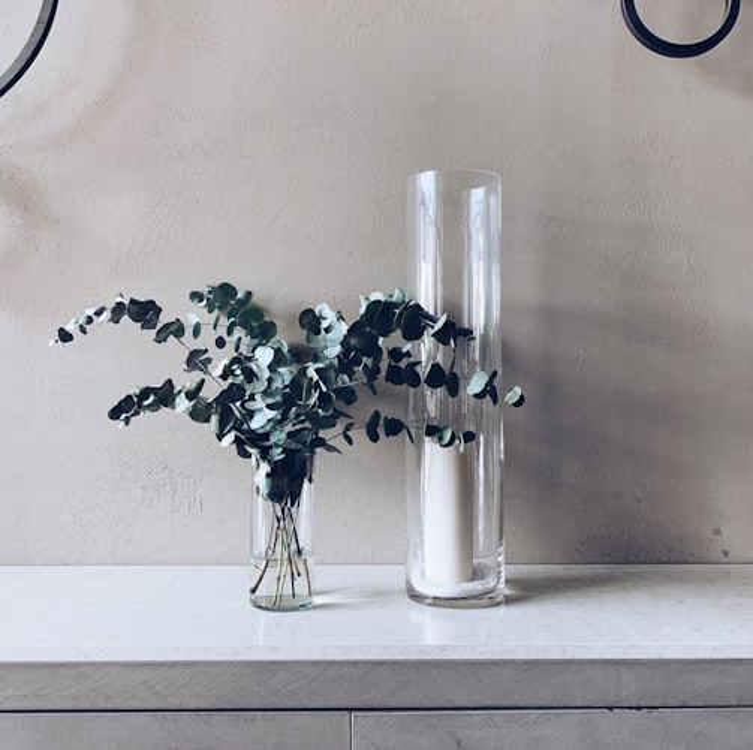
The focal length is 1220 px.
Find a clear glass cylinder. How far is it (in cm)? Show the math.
Pixel: (478, 467)
Endpoints: (457, 171), (457, 605)
Size in pixels = 605 - 171 = 434 px
True size ~ 60.5 cm
Depth = focal length * true size / size in pixels = 1220 * 60.5 / 434 = 170.1 cm
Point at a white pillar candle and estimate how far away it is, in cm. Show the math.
Pixel: (448, 515)
Endpoints: (445, 448), (449, 584)
Size in pixels = sqrt((449 - 445)**2 + (584 - 448)**2) = 136 px
True size ~ 18.7 cm
Depth = focal length * true size / size in pixels = 1220 * 18.7 / 136 = 167.8 cm
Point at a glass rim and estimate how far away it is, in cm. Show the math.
Pixel: (461, 177)
Endpoints: (409, 175), (500, 180)
Size in pixels = sqrt((500 - 409)**2 + (180 - 175)**2) = 91 px
True size ~ 12.8 cm
Depth = focal length * true size / size in pixels = 1220 * 12.8 / 91 = 171.6 cm
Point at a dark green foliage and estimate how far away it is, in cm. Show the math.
Pixel: (295, 376)
Endpoints: (57, 340), (520, 394)
Size in pixels = sqrt((520 - 57)**2 + (394 - 340)**2) = 466 px
True size ~ 63.8 cm
Depth = focal length * true size / size in pixels = 1220 * 63.8 / 466 = 167.0 cm
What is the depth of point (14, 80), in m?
1.842
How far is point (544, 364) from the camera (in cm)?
189.8
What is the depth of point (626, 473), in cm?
189.7
